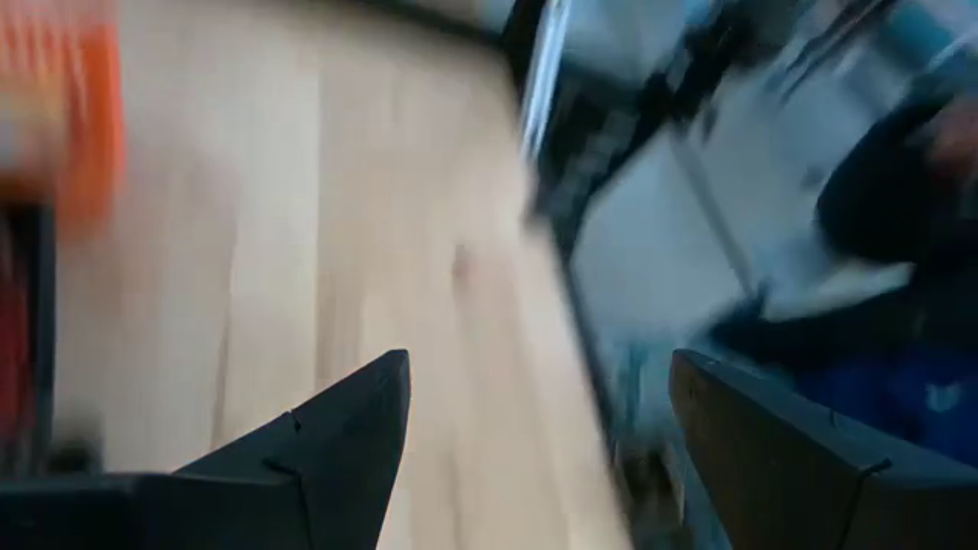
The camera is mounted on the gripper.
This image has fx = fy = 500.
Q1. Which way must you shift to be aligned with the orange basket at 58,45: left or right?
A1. Left.

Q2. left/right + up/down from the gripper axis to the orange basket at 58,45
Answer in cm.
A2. Left: 24.6 cm, up: 8.4 cm.

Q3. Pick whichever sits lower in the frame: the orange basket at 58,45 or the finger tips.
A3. The finger tips.

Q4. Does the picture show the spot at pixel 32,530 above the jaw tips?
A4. No.

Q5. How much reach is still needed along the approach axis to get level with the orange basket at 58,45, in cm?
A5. Around 19.6 cm.

